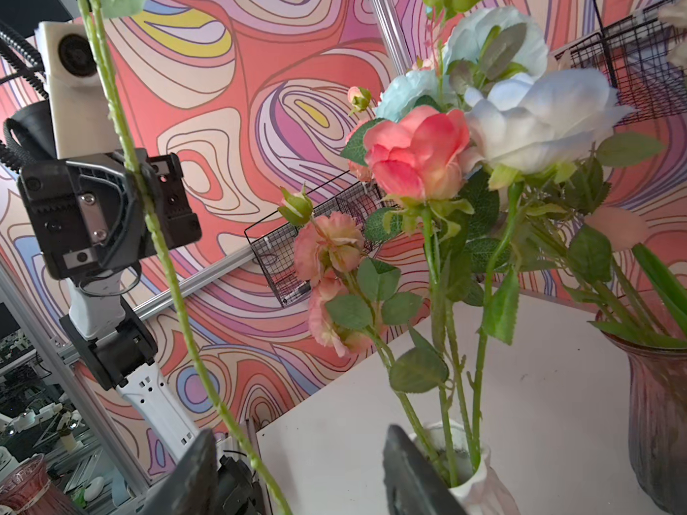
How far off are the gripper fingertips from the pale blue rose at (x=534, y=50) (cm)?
30.0 centimeters

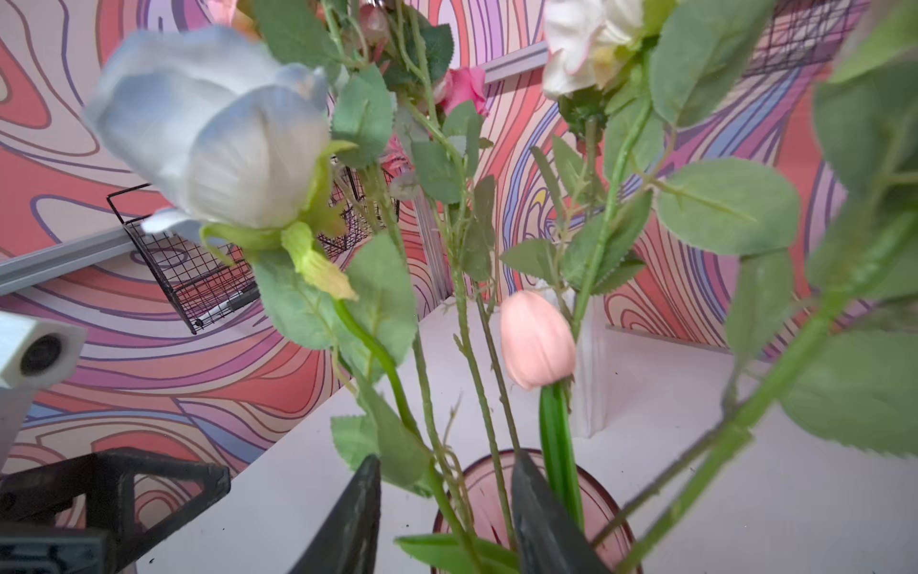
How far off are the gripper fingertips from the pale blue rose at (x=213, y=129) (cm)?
10.6 centimeters

